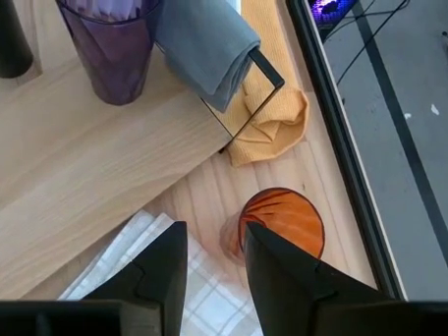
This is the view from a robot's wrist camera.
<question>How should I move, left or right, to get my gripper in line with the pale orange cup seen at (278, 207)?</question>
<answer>right</answer>
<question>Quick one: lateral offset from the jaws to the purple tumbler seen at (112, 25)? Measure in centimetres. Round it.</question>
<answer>7 to the left</answer>
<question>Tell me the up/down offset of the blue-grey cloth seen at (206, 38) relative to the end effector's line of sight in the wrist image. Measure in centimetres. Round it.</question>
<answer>7 up</answer>
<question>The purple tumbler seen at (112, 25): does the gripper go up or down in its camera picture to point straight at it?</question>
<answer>up</answer>
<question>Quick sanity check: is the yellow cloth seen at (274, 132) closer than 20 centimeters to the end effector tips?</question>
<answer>No</answer>
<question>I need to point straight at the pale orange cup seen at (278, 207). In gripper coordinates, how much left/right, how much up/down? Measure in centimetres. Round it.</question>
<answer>9 to the right, 10 down</answer>
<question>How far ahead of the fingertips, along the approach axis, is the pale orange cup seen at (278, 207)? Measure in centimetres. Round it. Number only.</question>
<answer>23</answer>
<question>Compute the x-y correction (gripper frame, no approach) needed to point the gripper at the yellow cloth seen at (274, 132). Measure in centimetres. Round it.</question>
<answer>11 to the right, 4 down</answer>
